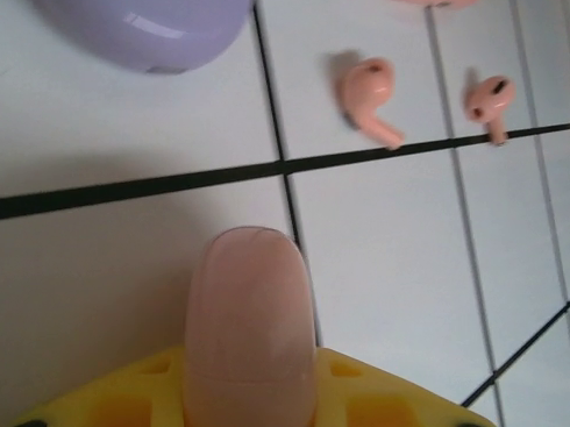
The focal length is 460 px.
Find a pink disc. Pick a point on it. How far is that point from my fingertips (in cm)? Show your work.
Where the fingertips would meet: at (251, 371), depth ≈ 9.4 cm
Pink disc: at (249, 307), depth ≈ 7.1 cm
Ahead = object depth − fingertip depth = 7.1 − 9.4 = -2.3 cm
Right of the fingertips ≈ -0.1 cm
Down from the fingertips ≈ -1.8 cm
Total distance = √(ahead² + right² + down²) = √((-2.3)² + (-0.1)² + (-1.8)²) = 2.9 cm
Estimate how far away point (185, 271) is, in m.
0.104
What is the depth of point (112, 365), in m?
0.091
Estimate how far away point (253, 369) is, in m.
0.068
